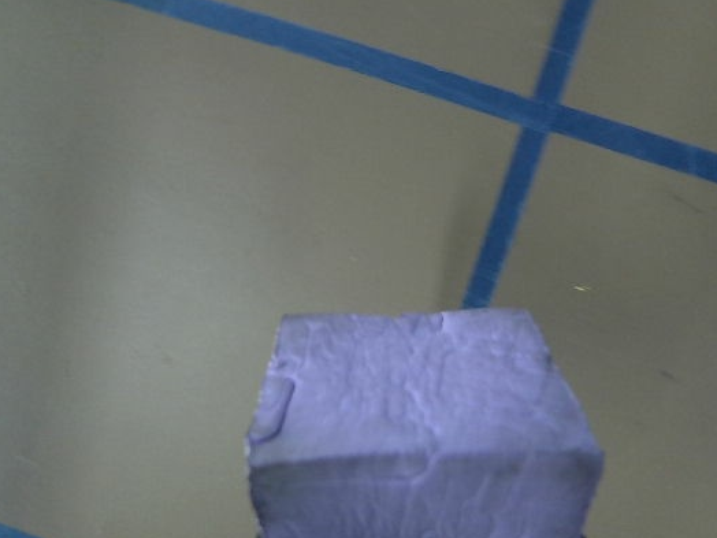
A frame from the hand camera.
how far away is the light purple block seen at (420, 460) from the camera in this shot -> 5 in
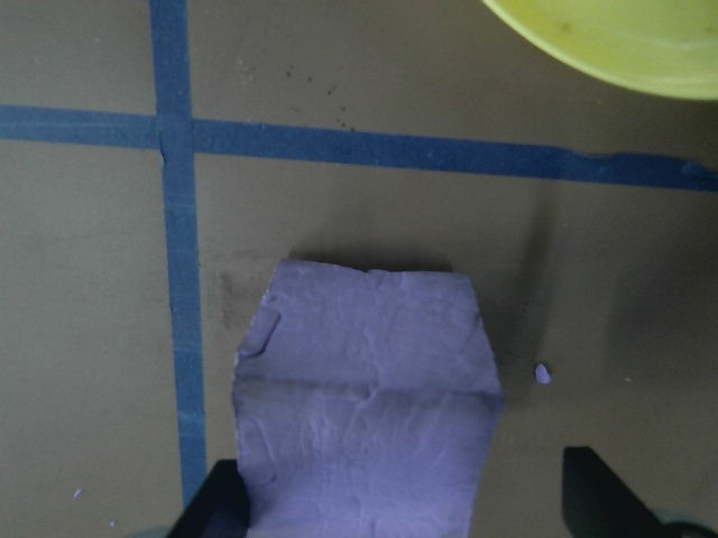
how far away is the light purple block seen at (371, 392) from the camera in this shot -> 4 in
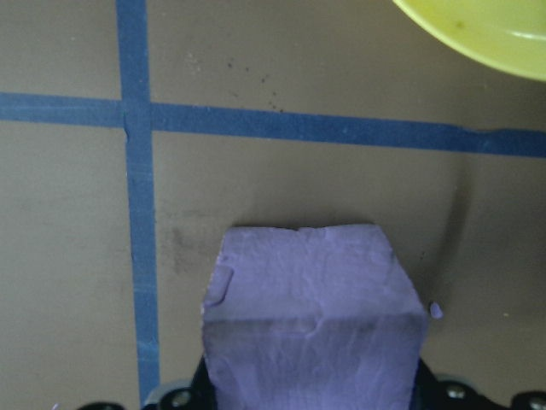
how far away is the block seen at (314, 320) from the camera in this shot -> 4 in
